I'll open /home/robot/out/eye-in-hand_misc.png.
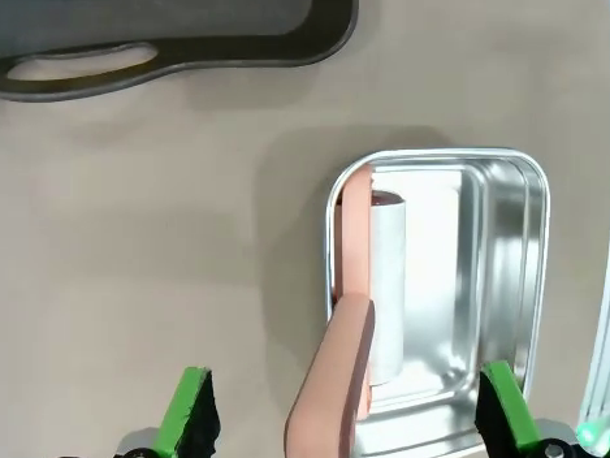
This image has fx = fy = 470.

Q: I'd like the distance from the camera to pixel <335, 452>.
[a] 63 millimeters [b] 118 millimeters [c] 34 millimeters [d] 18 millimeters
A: b
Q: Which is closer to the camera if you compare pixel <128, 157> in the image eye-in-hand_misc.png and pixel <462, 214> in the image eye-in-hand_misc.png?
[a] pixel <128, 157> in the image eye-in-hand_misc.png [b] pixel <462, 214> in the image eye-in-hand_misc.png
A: a
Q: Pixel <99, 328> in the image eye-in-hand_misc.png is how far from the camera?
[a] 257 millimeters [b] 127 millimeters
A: a
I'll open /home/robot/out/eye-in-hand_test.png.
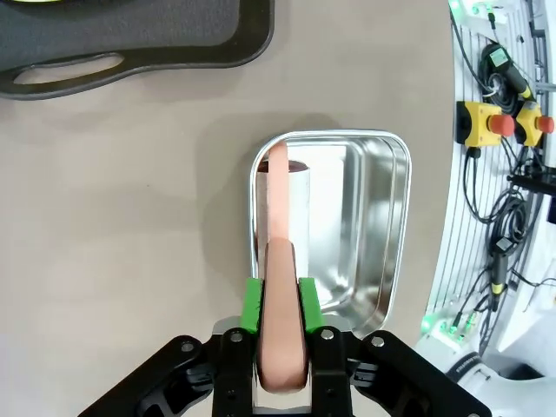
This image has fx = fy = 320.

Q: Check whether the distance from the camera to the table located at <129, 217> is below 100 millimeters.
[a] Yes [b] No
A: b
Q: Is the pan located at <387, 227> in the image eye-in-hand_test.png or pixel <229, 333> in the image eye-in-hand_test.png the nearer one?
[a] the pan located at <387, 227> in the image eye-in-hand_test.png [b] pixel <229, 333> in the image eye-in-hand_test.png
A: b
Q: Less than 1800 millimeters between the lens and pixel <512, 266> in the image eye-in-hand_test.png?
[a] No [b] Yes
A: b
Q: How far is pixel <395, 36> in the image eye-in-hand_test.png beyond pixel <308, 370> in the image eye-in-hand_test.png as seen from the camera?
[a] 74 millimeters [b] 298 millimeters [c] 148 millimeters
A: c
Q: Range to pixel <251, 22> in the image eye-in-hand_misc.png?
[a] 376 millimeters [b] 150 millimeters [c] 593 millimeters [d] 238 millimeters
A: d
